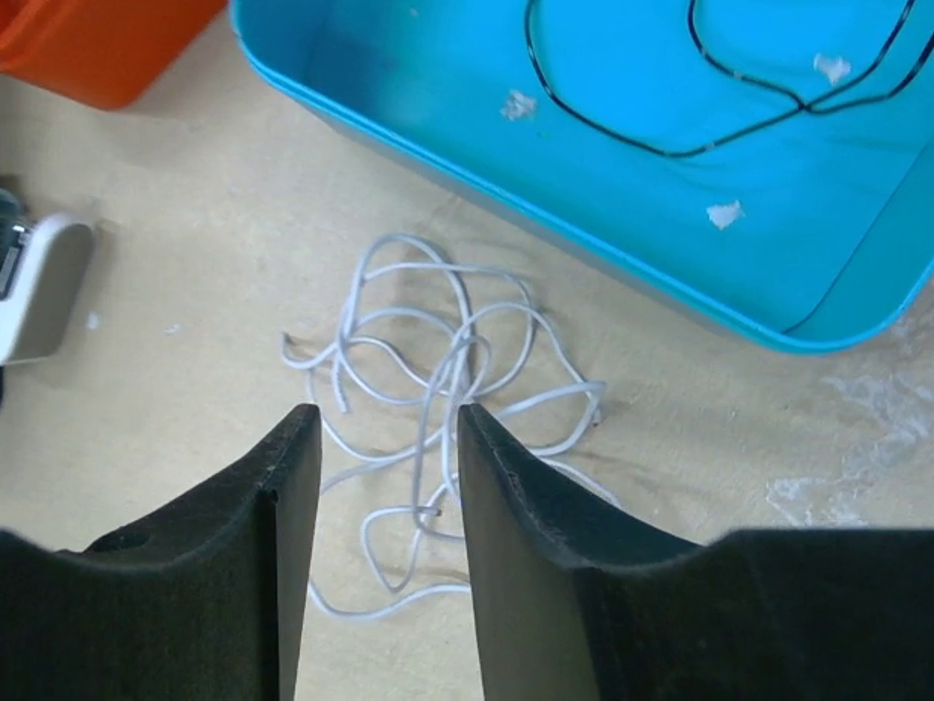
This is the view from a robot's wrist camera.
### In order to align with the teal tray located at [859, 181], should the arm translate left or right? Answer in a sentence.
The lateral correction needed for the teal tray located at [859, 181] is to the right.

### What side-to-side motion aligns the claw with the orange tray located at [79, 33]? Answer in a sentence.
The horizontal offset in the image from the tool tip to the orange tray located at [79, 33] is 99 mm left.

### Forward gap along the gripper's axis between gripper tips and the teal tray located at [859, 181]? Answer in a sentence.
The forward offset of the teal tray located at [859, 181] from the gripper's fingertips along the gripper's pointing direction is 76 mm.

